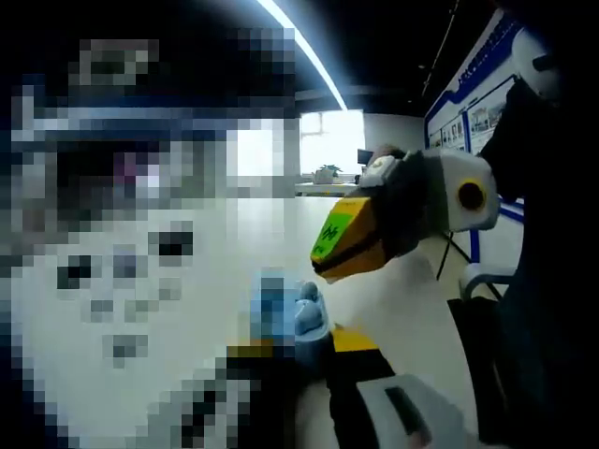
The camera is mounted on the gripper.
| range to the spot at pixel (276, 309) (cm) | 10 |
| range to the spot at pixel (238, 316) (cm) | 14 |
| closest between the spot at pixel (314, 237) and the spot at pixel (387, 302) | spot at pixel (387, 302) |
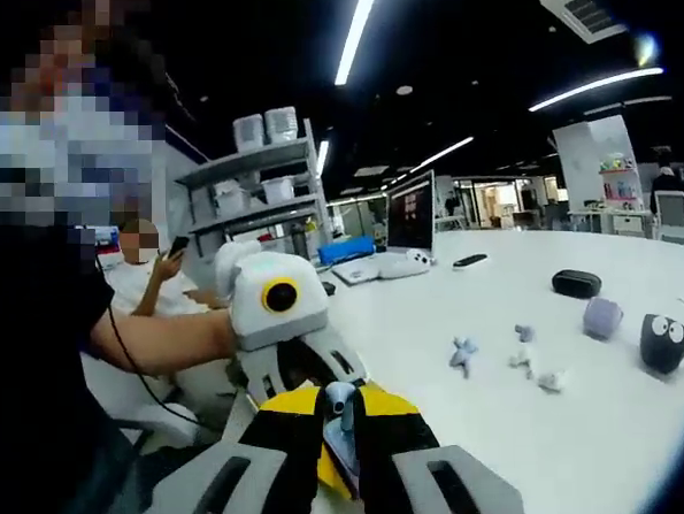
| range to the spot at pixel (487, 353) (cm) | 19 |
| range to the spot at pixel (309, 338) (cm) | 18 |
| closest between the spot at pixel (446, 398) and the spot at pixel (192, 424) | spot at pixel (446, 398) |
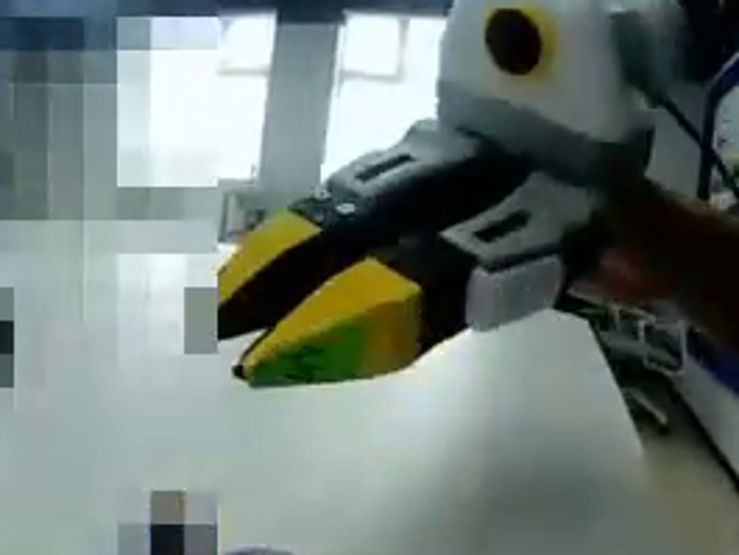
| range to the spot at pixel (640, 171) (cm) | 20 |
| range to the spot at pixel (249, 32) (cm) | 452 |
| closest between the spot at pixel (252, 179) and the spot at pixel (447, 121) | spot at pixel (447, 121) |
